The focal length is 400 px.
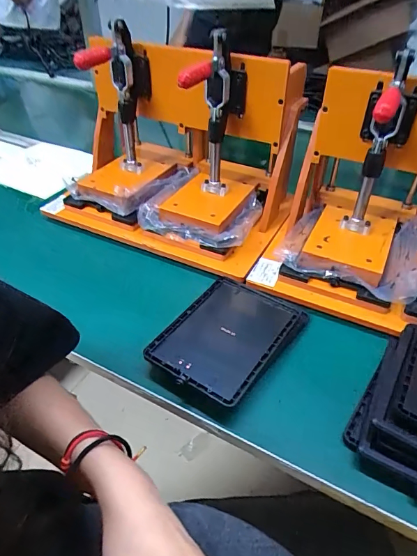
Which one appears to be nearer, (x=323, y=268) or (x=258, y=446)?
(x=258, y=446)

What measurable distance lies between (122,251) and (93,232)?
2.49 inches

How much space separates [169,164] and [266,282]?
31.1 centimetres

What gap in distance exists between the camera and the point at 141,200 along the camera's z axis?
623 mm

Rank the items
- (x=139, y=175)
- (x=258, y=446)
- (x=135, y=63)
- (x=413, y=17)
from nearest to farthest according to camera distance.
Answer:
1. (x=258, y=446)
2. (x=135, y=63)
3. (x=139, y=175)
4. (x=413, y=17)

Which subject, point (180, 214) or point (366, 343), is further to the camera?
point (180, 214)

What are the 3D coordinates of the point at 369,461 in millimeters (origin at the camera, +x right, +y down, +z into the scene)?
(149, 169, 367)

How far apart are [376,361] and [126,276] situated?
1.259ft

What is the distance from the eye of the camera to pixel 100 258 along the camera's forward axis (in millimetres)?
653

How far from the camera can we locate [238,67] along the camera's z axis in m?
0.540

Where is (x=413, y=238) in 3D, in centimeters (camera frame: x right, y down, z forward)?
(27.4, -5.3, 53.3)

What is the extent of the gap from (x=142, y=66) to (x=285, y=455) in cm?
57.1

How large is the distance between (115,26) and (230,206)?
29.4cm

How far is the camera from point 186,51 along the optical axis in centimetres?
53.9

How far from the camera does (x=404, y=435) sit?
0.351 meters

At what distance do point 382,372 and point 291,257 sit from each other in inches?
7.04

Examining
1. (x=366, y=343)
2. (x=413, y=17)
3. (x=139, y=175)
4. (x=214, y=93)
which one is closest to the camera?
(x=366, y=343)

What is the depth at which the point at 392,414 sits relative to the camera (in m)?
0.360

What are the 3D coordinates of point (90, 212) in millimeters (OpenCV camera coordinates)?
(-193, -106, 651)

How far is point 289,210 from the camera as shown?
2.295ft

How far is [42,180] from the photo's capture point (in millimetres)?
836

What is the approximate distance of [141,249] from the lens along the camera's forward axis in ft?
2.021
